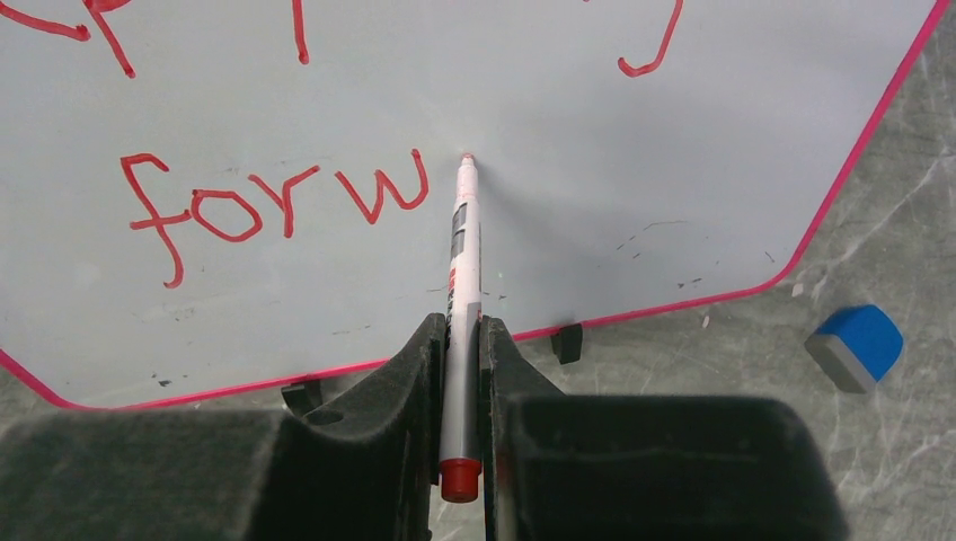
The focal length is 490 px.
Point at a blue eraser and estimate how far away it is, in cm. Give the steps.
Pixel: (855, 346)
Edges: (827, 374), (888, 318)
Apparent span = √((888 − 827)² + (374 − 318)²) = 83 px
Real span ≈ 5.5 cm
Depth = focal length × real span / apparent span = 490 × 5.5 / 83 = 32.5 cm
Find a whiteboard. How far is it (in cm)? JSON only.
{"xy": [658, 118], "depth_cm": 20.2}
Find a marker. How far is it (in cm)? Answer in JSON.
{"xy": [459, 453], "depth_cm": 10.7}
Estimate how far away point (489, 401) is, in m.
0.102
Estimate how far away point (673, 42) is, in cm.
17.9
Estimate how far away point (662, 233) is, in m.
0.252
